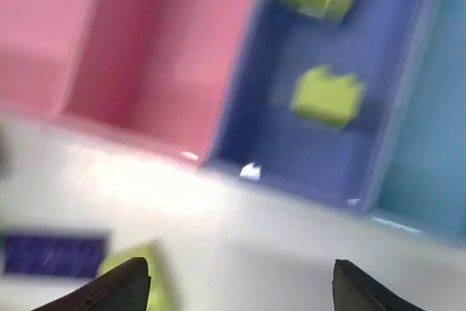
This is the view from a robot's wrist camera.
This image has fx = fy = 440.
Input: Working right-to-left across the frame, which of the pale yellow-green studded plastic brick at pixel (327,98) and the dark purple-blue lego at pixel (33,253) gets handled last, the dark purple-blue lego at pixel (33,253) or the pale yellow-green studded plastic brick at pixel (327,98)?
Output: The dark purple-blue lego
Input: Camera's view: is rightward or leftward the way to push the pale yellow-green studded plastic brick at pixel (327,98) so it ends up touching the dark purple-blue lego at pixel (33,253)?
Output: Leftward
